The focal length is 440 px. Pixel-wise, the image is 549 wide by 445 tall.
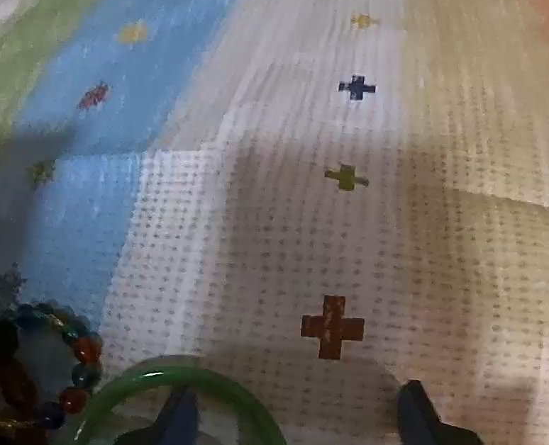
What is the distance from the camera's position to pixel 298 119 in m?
0.184

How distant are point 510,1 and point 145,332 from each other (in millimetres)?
285

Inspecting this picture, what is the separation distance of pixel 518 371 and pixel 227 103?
6.42 inches

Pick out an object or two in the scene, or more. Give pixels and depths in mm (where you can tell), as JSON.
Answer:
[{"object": "striped cloth", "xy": [518, 179], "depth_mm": 156}, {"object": "green bangle", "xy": [263, 434]}]

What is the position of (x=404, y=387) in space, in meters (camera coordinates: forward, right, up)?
(0.113, 0.037, -0.046)

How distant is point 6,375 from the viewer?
139 mm

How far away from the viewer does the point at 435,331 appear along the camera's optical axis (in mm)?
129

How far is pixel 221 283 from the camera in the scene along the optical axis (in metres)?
0.149

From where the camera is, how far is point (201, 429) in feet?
0.405

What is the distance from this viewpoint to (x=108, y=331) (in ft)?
0.479

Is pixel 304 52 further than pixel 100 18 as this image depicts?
No

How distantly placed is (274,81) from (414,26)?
8.8 cm

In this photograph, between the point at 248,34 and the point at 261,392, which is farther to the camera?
the point at 248,34

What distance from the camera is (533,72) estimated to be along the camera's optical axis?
0.626ft

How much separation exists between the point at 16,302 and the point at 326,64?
17.8 centimetres

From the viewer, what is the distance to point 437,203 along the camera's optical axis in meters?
0.153

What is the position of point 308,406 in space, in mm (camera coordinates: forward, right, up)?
(123, 10, -55)

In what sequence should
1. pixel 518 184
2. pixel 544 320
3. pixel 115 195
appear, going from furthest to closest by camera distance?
pixel 115 195, pixel 518 184, pixel 544 320
